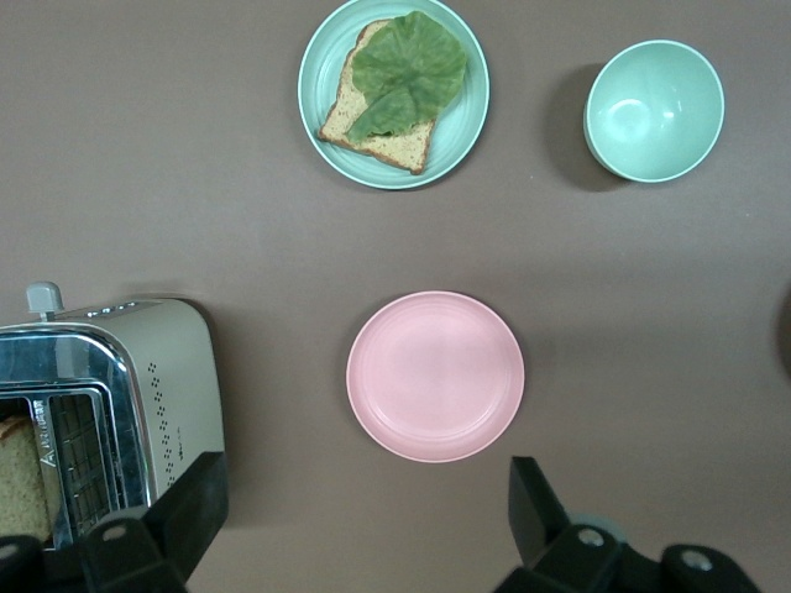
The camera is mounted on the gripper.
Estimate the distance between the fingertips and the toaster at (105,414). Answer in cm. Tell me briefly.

31.7 centimeters from the fingertips.

